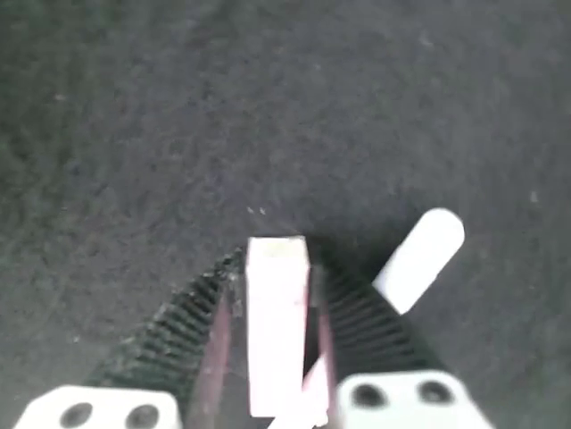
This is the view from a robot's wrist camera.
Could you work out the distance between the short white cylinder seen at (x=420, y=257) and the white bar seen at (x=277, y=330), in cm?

Around 4.8 cm.

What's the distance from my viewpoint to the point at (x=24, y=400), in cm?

Around 15.2 cm.

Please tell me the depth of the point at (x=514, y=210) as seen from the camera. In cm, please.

Around 11.5 cm.

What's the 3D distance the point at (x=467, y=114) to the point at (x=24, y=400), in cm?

Around 18.0 cm.

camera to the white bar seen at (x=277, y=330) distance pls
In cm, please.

Around 12.3 cm.

